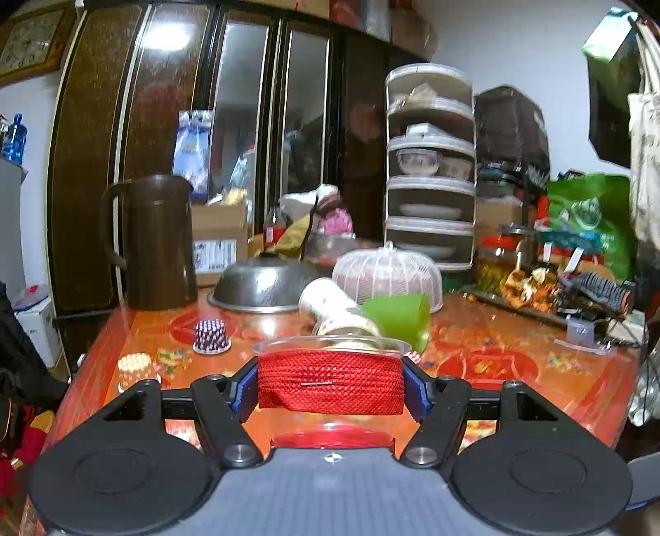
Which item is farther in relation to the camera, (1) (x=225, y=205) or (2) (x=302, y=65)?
(2) (x=302, y=65)

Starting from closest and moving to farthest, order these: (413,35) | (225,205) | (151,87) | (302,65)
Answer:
1. (225,205)
2. (151,87)
3. (302,65)
4. (413,35)

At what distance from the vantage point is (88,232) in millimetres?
875

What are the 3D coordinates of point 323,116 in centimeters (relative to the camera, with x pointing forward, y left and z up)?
(125.5, 3.2, 81.7)

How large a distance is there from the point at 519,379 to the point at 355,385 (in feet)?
0.949

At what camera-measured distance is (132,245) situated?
491mm

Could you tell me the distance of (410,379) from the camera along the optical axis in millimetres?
118

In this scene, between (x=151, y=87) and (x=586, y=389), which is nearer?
(x=586, y=389)

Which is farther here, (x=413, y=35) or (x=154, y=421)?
(x=413, y=35)

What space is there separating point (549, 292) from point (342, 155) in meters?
1.112

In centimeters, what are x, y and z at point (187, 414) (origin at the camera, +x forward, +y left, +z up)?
(9.1, 4.8, -4.1)

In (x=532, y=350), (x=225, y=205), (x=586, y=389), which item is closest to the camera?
(x=586, y=389)

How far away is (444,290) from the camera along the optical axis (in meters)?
0.683

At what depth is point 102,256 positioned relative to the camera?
93.0 centimetres

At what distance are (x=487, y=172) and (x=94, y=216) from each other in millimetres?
1483

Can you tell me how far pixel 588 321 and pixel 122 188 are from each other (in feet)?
2.959

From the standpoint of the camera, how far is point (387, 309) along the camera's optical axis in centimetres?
37.4

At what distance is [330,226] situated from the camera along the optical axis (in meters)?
0.815

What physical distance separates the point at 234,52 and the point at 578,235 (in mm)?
1518

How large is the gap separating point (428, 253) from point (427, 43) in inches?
64.65

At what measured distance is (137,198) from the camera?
18.63 inches

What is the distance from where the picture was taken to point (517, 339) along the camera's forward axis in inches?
16.31

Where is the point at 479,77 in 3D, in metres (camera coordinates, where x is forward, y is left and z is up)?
(1.203, -0.799, 1.157)
